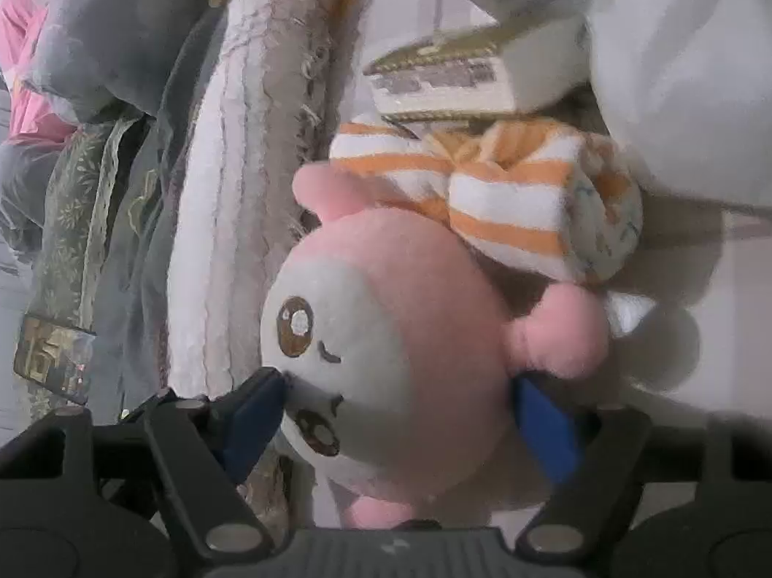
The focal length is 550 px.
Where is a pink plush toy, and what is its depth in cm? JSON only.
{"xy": [392, 337], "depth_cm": 12.5}
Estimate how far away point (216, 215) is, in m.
0.27
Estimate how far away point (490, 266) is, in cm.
16.0
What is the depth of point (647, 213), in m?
0.16
